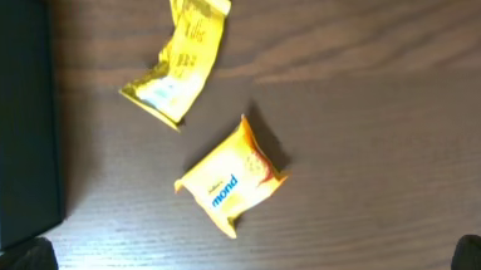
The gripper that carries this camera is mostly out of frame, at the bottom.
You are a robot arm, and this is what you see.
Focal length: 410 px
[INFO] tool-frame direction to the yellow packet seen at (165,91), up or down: Down.
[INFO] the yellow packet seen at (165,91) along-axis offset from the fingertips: 20 cm.
